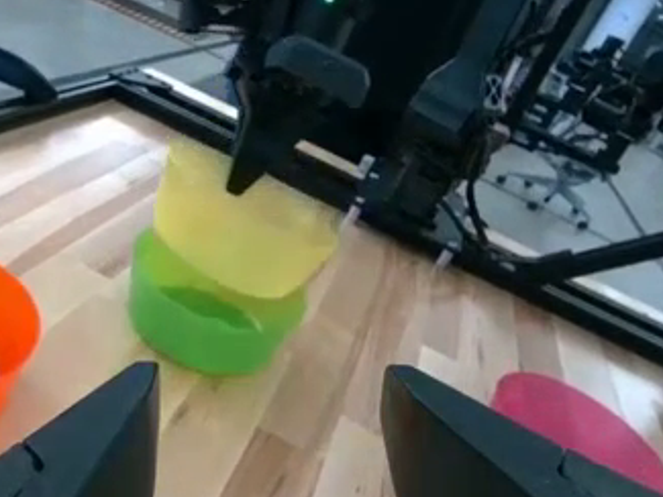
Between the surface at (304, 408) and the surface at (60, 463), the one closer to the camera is the surface at (60, 463).
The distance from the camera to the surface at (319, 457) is 38.1cm.
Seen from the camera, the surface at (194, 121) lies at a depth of 75.9cm.
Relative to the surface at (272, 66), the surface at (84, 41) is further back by 356.7cm.
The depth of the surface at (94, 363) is 36.2cm.
